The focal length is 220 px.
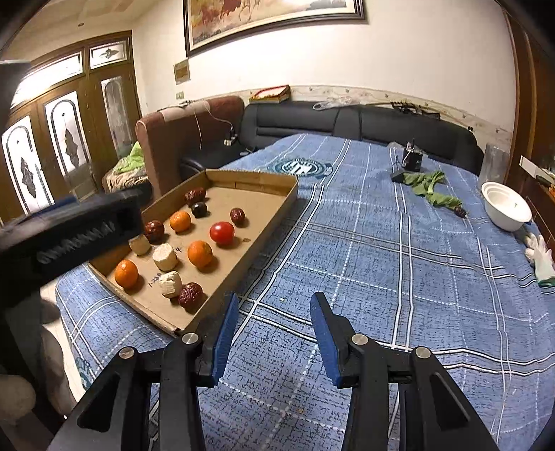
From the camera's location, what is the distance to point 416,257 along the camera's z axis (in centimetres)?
24.8

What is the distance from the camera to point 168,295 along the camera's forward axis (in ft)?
0.648

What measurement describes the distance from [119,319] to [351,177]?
0.479 m

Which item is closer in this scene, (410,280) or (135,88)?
(410,280)

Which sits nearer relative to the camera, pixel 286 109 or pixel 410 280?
pixel 410 280

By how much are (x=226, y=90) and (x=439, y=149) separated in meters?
1.908

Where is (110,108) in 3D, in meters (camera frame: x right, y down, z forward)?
(-2.399, -1.765, 2.137)

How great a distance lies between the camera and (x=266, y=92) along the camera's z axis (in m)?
1.580

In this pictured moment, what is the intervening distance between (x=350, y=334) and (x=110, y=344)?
0.211 m

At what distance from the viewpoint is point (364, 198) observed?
14.80 inches

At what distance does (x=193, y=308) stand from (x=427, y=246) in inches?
12.40

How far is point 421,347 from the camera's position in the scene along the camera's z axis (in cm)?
6.2

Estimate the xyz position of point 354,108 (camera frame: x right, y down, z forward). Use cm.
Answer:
(51.0, -78.4, 123.9)

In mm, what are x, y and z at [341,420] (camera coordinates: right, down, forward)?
(50, 144, 110)

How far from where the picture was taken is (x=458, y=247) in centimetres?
24.8

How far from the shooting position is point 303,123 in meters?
1.407

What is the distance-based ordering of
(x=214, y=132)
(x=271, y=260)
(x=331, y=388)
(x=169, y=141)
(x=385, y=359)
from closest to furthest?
(x=385, y=359)
(x=331, y=388)
(x=271, y=260)
(x=169, y=141)
(x=214, y=132)

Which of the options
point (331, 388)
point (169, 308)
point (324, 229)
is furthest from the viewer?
point (324, 229)

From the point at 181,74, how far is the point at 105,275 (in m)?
2.712

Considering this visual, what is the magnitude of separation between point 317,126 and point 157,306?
1.446m

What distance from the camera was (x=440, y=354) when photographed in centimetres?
13.6

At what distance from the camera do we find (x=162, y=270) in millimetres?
239

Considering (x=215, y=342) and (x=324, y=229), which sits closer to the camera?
(x=215, y=342)
